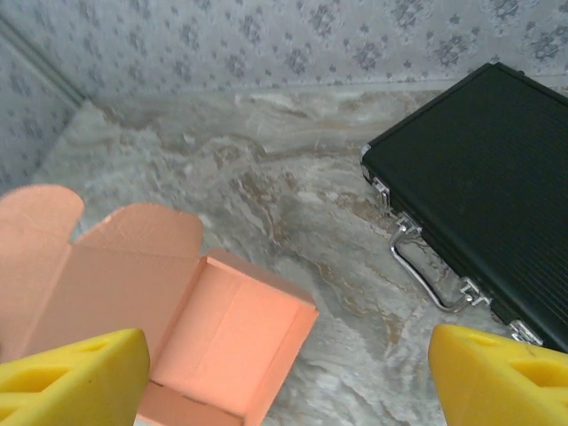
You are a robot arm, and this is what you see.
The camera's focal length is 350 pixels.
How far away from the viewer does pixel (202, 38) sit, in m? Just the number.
0.575
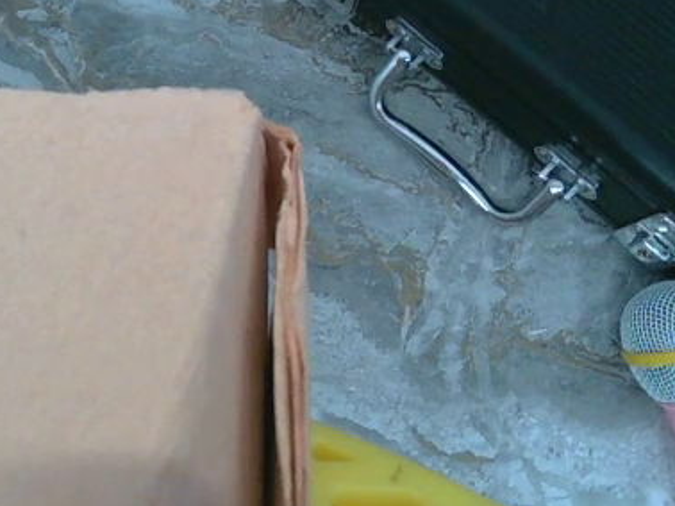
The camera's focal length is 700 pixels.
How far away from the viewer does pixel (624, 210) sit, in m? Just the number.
0.340
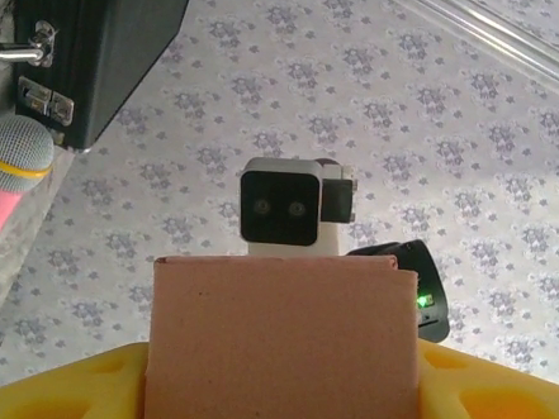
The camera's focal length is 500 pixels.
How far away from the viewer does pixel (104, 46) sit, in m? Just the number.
0.305
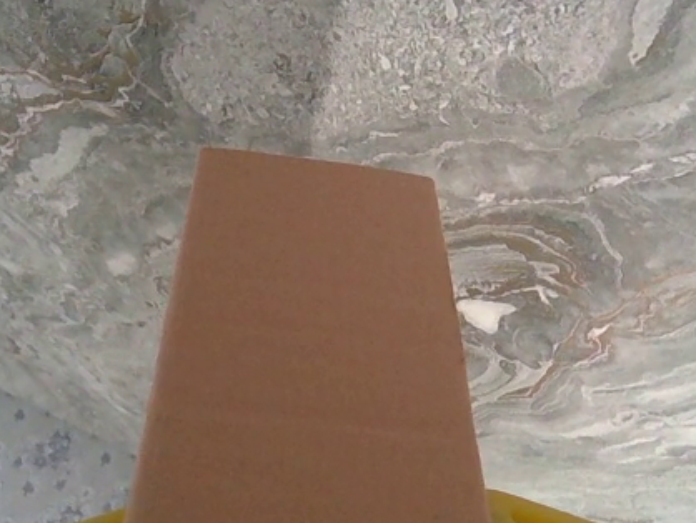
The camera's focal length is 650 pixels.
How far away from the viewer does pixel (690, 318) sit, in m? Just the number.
0.193
